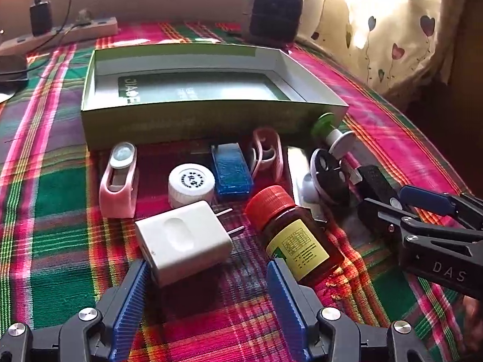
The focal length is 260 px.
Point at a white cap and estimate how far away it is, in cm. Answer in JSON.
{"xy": [191, 184], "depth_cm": 14.4}
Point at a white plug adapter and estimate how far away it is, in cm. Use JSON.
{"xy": [184, 242], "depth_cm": 11.8}
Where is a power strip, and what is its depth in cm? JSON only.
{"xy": [68, 37], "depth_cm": 35.2}
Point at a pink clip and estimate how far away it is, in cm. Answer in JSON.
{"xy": [120, 182], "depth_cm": 14.1}
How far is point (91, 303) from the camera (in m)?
0.111
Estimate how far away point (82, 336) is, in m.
0.062
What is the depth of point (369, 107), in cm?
32.3
